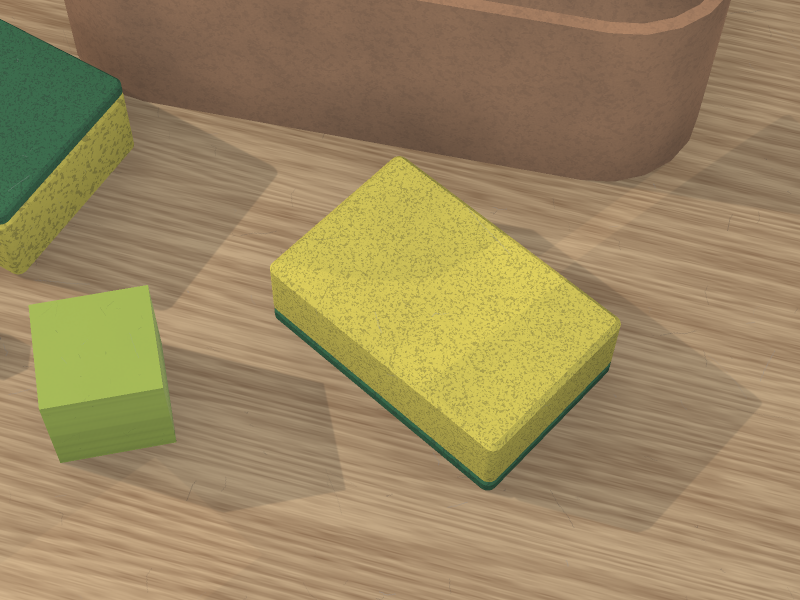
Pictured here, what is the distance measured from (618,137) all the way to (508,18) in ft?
0.238

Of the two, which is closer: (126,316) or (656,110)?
(126,316)

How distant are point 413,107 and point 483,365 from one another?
11.8 cm

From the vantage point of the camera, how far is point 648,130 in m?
0.584

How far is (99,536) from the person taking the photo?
0.528 meters

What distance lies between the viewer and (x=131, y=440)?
1.768 ft

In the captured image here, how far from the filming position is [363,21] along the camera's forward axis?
55.6 cm

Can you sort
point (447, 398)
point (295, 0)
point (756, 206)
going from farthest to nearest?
point (756, 206) → point (295, 0) → point (447, 398)

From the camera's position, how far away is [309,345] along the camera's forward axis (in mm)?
566

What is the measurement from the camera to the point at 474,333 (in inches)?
20.95

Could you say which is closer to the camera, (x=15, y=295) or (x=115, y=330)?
(x=115, y=330)

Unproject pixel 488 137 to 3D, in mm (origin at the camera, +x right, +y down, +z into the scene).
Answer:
(34, -62, 597)

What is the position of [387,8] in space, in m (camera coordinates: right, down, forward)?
(-0.004, -0.102, 0.548)

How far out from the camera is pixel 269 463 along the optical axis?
1.782 feet

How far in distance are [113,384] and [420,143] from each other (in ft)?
0.545

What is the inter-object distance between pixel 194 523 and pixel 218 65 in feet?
0.581

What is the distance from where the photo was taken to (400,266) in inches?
21.48
